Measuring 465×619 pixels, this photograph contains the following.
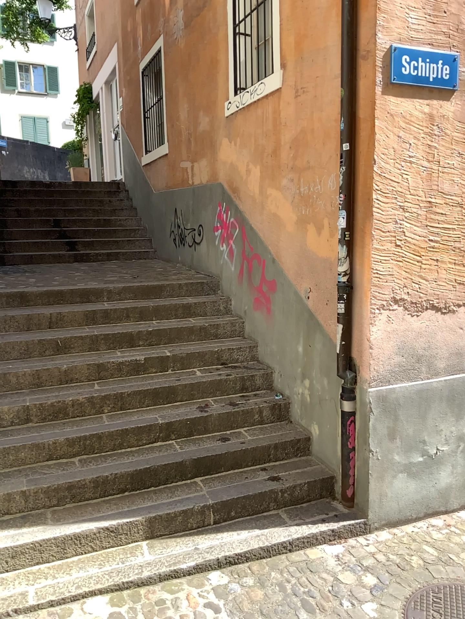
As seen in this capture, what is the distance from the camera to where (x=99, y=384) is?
394 cm

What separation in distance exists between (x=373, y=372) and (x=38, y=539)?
220cm

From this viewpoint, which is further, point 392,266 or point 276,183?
point 276,183

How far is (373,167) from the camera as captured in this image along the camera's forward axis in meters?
3.05

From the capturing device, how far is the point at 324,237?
11.8 ft

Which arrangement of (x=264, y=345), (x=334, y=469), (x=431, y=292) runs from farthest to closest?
(x=264, y=345) > (x=334, y=469) > (x=431, y=292)

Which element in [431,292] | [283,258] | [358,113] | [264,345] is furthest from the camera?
[264,345]

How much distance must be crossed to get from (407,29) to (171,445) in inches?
120

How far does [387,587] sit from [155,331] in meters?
2.74

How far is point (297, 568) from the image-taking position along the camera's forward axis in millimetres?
2955

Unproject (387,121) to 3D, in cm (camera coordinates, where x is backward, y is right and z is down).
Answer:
(-305, 91, -111)

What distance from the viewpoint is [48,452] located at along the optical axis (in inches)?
136

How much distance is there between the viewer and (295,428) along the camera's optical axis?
3820 millimetres

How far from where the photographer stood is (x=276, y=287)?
4.23m

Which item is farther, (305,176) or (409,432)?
(305,176)

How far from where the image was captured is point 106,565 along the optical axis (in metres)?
2.85

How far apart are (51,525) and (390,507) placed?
214 cm

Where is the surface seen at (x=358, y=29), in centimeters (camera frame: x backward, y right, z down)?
(-304, 74, -164)

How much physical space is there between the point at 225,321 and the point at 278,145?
1.67m

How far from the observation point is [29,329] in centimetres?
445

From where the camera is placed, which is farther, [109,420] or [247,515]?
[109,420]

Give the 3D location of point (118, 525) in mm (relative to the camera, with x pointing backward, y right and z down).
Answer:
(-3043, -678, 1284)

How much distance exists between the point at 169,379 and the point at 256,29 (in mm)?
3005
